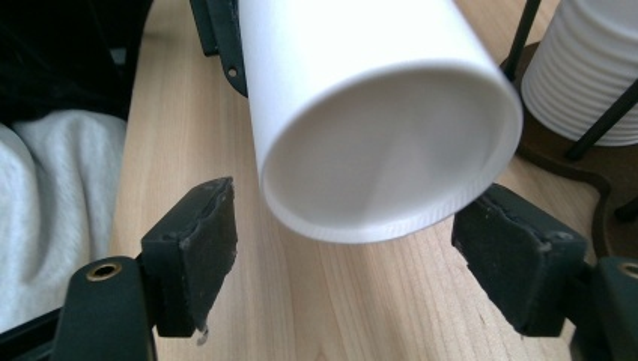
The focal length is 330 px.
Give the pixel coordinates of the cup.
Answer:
(384, 136)

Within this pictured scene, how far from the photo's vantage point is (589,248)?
163 millimetres

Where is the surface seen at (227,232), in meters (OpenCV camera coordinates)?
(-0.025, 0.014, 0.089)

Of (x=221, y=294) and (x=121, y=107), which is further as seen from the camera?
(x=121, y=107)

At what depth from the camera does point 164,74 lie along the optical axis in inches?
11.39

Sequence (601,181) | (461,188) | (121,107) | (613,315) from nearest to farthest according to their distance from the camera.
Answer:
(613,315), (461,188), (601,181), (121,107)

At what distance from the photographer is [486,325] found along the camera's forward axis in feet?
0.509

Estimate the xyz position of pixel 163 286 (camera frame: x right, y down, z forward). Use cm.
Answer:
(-3.2, 2.2, 6.7)

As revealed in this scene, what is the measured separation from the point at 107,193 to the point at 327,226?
21.5 cm

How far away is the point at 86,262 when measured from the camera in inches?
7.57

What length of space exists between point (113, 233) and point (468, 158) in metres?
0.223

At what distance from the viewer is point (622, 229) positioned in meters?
0.156

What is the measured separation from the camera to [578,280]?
6.4 centimetres

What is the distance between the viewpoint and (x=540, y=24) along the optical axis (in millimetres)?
244

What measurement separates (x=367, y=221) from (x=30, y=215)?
21.5 centimetres

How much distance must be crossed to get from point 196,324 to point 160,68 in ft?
0.937

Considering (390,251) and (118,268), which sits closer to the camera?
(118,268)

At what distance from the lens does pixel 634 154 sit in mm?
172
